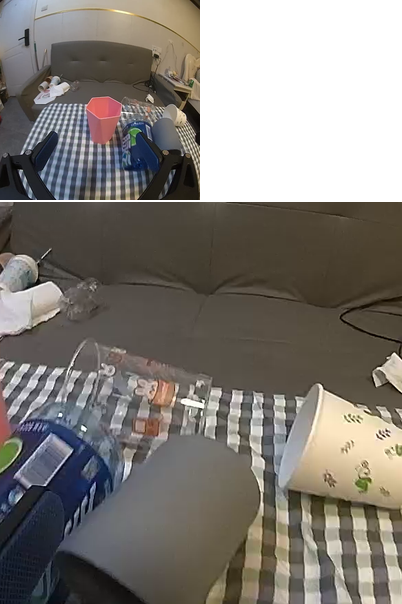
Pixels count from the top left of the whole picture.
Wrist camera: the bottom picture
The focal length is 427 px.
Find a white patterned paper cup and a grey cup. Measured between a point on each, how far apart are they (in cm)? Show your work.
White patterned paper cup: at (353, 454), depth: about 24.3 cm
Grey cup: at (167, 529), depth: about 17.5 cm
Difference in the image plane: about 10.0 cm
Depth difference = 24.3 - 17.5 = 6.8 cm
Distance = sqrt(difference in the image plane^2 + depth difference^2) = sqrt(10.0^2 + 6.8^2) = 12.1 cm
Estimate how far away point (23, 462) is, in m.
0.192
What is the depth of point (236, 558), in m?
0.232
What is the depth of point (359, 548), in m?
0.245
